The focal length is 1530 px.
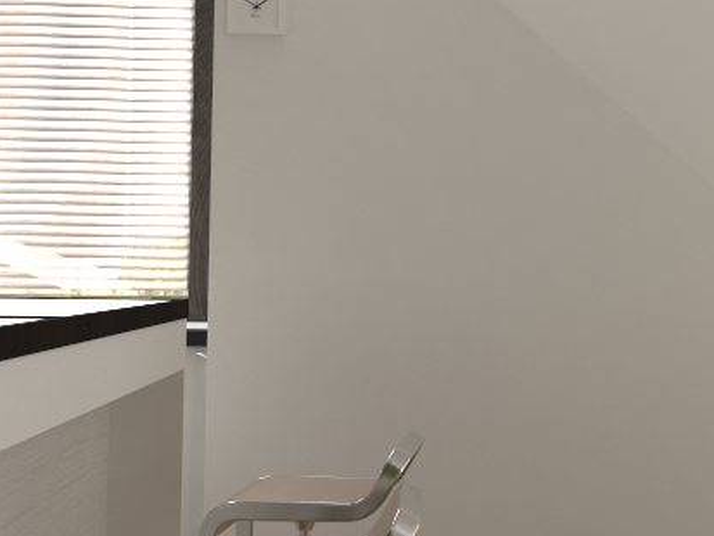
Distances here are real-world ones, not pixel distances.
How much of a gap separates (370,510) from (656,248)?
1.99 m

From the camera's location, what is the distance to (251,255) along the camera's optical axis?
494 cm

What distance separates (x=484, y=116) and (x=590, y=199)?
43 cm

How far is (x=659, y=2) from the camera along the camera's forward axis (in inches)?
192

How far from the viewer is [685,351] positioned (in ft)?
16.0

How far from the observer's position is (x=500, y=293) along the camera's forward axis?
16.1ft

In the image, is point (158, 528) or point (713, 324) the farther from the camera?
point (713, 324)

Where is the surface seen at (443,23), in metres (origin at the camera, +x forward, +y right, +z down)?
(4.91, 0.28, -0.79)

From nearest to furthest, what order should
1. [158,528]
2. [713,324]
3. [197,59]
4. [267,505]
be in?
[267,505] < [158,528] < [713,324] < [197,59]

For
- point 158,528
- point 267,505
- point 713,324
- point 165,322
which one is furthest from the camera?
point 713,324

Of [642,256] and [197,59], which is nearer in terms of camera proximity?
[642,256]

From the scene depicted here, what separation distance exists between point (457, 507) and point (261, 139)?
52.3 inches

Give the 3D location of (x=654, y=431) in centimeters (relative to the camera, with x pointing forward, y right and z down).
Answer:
(489, 96, 53)

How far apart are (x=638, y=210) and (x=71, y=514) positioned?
202 cm

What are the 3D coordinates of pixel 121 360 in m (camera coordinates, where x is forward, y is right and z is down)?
(3.48, -0.51, 0.20)

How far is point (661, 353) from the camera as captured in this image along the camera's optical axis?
4891 millimetres

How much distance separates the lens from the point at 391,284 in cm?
492

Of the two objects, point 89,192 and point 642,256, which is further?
point 89,192

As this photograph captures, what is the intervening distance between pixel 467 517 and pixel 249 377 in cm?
82

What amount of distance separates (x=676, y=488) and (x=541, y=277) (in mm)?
807

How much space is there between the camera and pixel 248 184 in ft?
16.2

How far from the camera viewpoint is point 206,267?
5211 millimetres

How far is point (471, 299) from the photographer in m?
4.91
